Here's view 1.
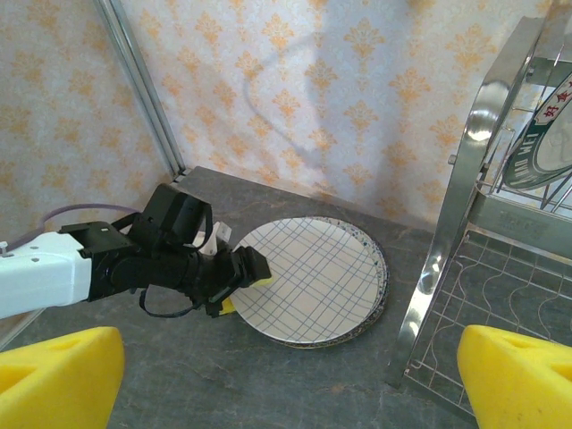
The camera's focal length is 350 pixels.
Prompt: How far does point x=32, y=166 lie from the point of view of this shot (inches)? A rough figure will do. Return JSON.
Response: {"value_in": 25}

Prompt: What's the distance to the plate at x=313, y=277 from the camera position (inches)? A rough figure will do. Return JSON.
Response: {"value_in": 24}

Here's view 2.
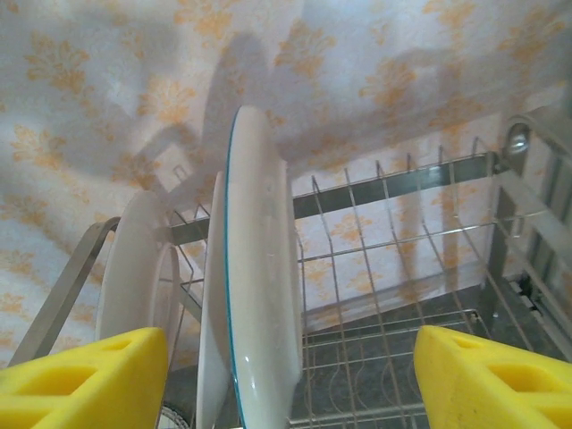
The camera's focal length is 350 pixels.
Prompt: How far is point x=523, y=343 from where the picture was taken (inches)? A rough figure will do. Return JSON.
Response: {"value_in": 20}

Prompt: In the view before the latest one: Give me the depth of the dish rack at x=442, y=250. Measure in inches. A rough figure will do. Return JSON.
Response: {"value_in": 14}

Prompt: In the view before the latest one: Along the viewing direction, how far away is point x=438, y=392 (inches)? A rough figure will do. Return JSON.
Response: {"value_in": 18}

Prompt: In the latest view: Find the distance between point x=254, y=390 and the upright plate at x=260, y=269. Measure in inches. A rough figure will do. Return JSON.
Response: {"value_in": 2}

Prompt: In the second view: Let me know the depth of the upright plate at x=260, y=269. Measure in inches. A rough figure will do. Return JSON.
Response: {"value_in": 5}

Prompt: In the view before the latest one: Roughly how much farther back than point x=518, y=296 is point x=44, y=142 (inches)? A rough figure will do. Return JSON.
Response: {"value_in": 5}

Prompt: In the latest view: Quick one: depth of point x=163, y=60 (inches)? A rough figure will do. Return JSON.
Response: {"value_in": 12}

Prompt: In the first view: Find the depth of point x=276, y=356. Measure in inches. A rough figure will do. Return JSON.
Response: {"value_in": 21}

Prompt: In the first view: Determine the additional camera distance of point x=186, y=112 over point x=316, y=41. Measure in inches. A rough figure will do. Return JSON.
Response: {"value_in": 10}

